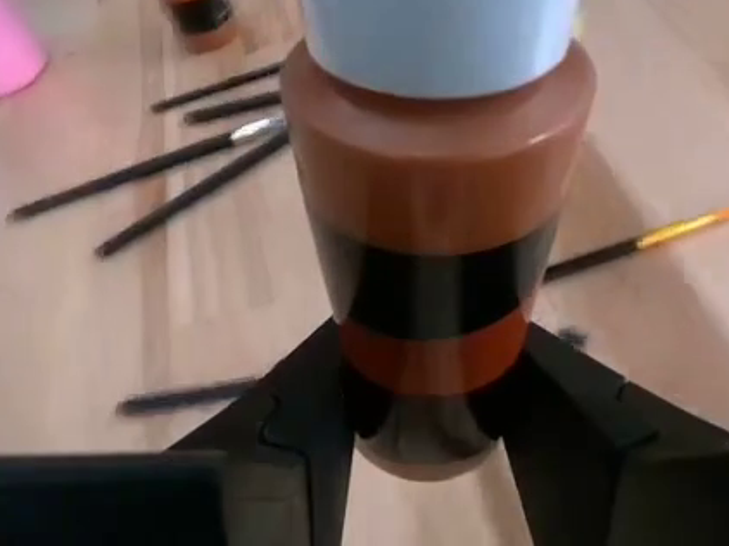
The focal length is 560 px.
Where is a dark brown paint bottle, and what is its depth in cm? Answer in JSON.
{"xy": [432, 149], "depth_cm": 4.9}
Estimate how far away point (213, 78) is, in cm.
28.9
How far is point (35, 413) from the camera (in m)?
0.194
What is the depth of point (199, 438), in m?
0.060
